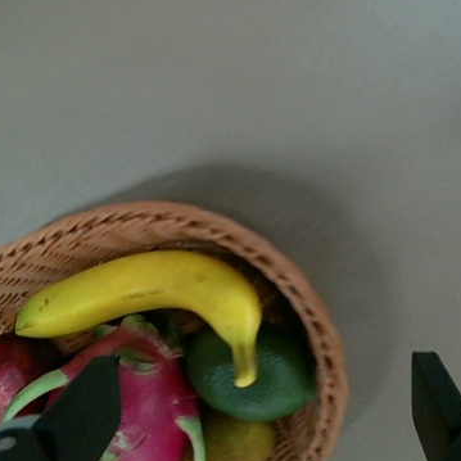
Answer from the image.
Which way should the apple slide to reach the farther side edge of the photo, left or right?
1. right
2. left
1. right
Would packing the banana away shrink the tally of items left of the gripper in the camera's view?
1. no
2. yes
2. yes
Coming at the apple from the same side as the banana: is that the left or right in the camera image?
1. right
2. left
1. right
